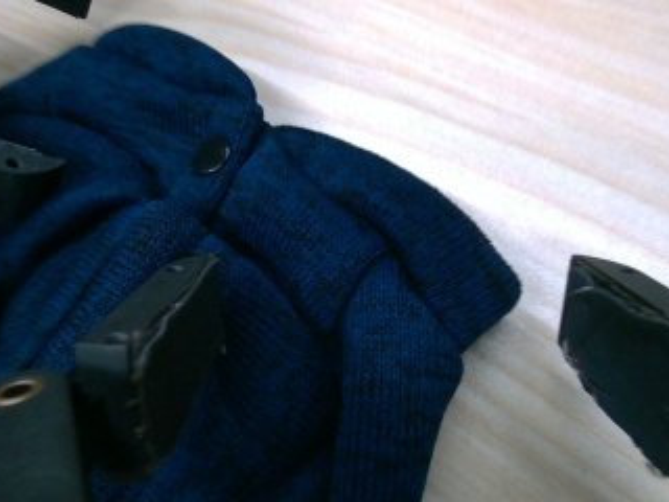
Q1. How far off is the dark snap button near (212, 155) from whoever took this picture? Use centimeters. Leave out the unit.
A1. 11.6

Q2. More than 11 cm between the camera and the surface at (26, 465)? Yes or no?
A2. No

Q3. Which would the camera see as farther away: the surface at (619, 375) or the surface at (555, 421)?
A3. surface at (555, 421)

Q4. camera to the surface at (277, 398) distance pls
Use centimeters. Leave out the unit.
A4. 9.6

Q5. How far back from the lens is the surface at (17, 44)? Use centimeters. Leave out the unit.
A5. 20.3

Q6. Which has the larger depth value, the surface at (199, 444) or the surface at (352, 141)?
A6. surface at (352, 141)

